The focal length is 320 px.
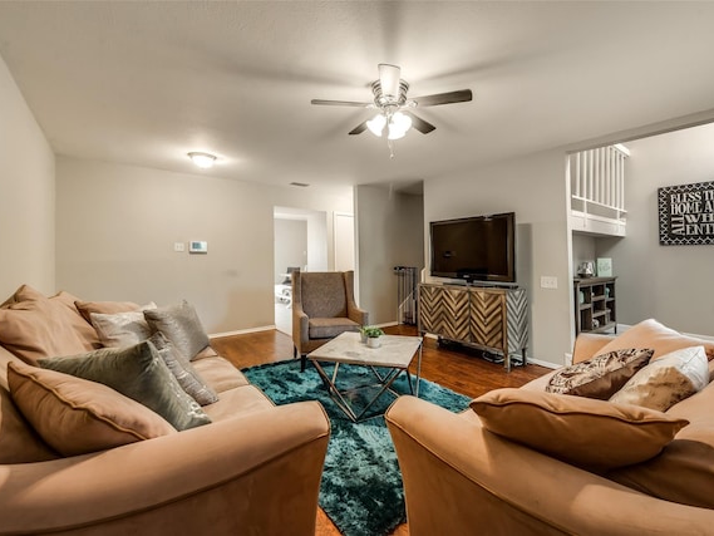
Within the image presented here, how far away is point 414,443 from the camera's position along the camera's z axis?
37.6 inches

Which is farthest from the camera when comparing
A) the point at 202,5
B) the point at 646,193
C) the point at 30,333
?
the point at 646,193

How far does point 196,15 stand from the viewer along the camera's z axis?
1.55 meters

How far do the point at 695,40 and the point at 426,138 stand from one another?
1.84m

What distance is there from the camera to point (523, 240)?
3.53 meters

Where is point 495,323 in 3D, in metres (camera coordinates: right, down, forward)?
(1.47, 0.59, 3.33)

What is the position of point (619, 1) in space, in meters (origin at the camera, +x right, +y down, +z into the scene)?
(1.20, -1.21, 1.41)

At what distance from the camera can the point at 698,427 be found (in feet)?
2.34

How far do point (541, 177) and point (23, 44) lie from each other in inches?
162

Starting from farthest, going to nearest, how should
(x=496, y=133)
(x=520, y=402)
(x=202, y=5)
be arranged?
(x=496, y=133) → (x=202, y=5) → (x=520, y=402)

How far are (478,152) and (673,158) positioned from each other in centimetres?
299

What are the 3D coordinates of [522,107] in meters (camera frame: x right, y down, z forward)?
(1.28, -1.23, 2.40)

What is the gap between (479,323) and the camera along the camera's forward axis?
345 centimetres

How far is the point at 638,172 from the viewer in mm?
4455

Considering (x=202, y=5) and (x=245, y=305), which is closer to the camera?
(x=202, y=5)

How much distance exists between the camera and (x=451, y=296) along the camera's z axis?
3.78m

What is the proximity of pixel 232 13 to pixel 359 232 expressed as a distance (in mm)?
3770

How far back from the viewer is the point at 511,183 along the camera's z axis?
365 centimetres

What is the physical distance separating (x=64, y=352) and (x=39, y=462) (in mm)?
741

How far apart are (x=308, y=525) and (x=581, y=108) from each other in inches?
123

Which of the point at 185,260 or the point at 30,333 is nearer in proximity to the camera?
the point at 30,333

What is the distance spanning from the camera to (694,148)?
3.94 meters

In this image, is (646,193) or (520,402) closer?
(520,402)
